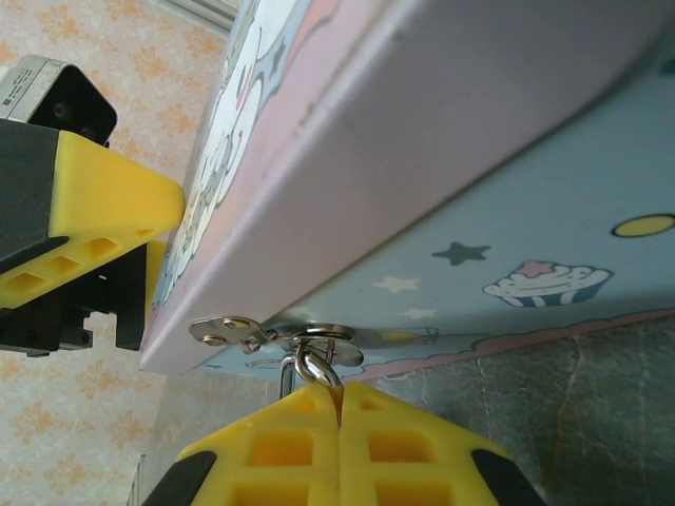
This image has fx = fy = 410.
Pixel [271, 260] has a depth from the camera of 6.2 cm.
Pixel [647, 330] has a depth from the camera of 7.4 cm.
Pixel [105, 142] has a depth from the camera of 22.1 cm.
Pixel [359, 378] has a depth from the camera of 14.4 cm.
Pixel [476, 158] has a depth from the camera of 4.1 cm.
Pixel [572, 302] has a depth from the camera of 6.9 cm.
